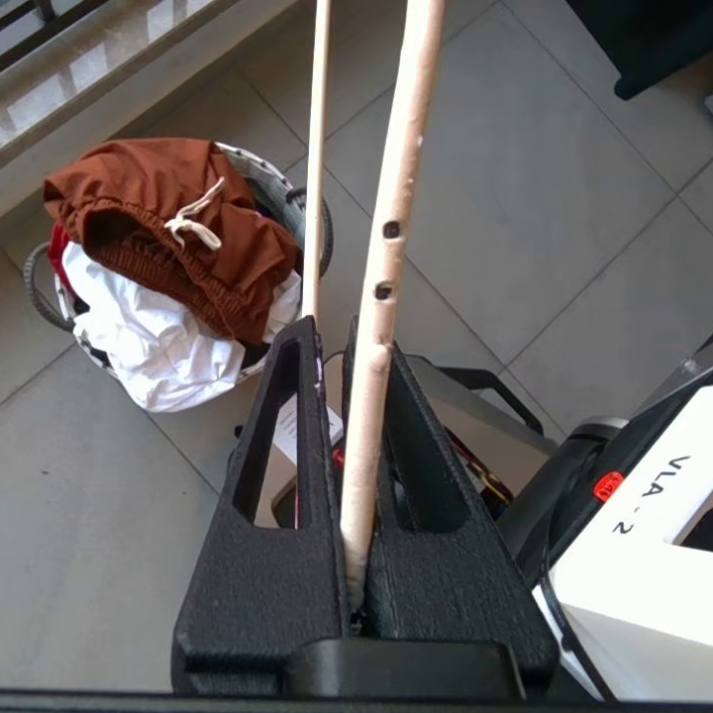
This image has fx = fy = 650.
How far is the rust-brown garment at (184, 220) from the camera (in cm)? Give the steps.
Actual size ≈ 30.3 cm
Edges: (80, 159), (284, 279)
Size in pixels = √((284 − 80)² + (279 − 159)²) = 237 px
Distance from the camera = focal length × actual size / size in pixels = 650 × 30.3 / 237 = 83.1 cm
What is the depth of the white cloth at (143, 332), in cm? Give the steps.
Actual size ≈ 12.9 cm
Edges: (114, 374), (168, 297)
Size in pixels = √((168 − 114)² + (374 − 297)²) = 94 px
Distance from the camera = focal length × actual size / size in pixels = 650 × 12.9 / 94 = 89.2 cm
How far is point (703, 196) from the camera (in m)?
1.463
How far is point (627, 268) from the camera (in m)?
1.413
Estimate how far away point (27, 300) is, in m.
1.201
